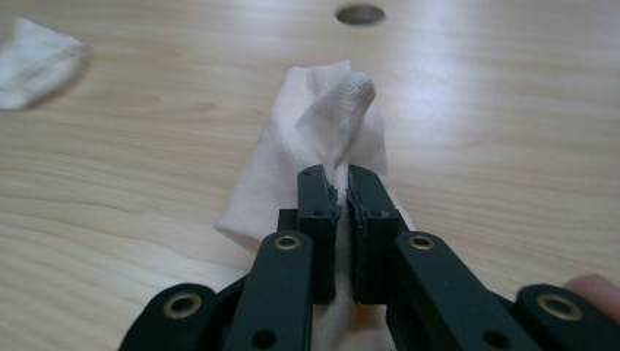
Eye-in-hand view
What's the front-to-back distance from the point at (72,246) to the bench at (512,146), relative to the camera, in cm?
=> 2.9 cm.
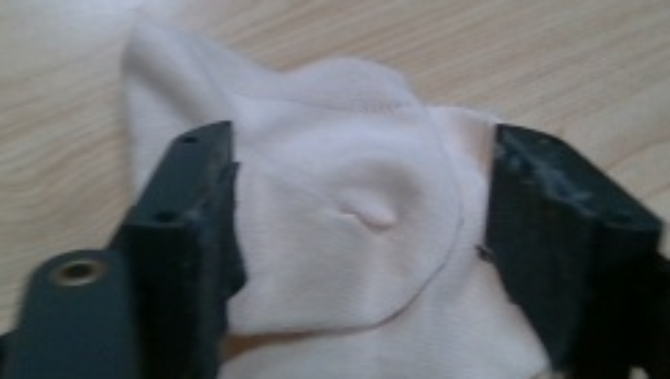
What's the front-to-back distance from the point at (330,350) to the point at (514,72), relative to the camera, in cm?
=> 5.6 cm.
